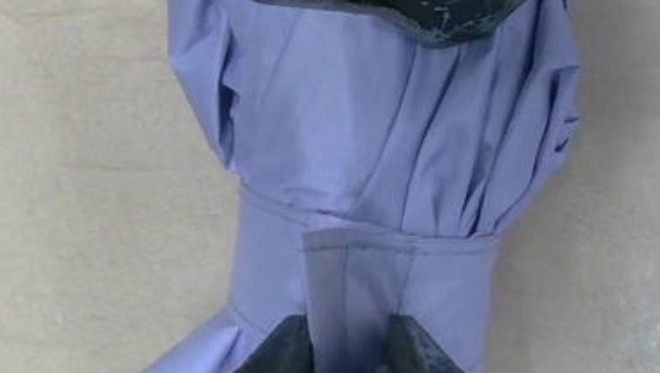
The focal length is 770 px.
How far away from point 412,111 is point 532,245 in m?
0.067

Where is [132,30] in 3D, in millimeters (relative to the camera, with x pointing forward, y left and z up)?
(224, 58, 46)

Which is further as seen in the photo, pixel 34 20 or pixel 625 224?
pixel 34 20

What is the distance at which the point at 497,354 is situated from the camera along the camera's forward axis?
203mm

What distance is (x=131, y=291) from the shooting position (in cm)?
23.1

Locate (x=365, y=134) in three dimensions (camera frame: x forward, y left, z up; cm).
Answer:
(15.1, -0.7, 1.0)

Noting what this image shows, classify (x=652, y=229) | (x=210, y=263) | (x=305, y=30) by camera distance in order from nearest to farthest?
(x=305, y=30) < (x=652, y=229) < (x=210, y=263)

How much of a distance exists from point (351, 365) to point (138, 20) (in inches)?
4.90

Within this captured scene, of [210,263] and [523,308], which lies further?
[210,263]

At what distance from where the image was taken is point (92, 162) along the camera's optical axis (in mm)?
231

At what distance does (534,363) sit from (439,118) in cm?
8.3

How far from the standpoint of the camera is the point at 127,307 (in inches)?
9.13

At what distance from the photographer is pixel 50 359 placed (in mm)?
241

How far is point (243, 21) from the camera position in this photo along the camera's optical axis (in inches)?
6.36

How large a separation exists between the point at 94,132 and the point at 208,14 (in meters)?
0.076

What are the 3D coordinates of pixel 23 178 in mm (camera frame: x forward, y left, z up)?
(238, 93, 3)

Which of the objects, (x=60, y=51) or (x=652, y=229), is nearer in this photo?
(x=652, y=229)

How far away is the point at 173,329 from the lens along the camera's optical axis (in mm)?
228

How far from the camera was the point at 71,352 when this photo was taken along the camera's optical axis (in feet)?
0.783

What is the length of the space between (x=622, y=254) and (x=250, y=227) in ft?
0.311

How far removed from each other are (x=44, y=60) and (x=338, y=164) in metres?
0.124

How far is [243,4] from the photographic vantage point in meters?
0.160

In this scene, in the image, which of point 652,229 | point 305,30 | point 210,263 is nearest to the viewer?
point 305,30
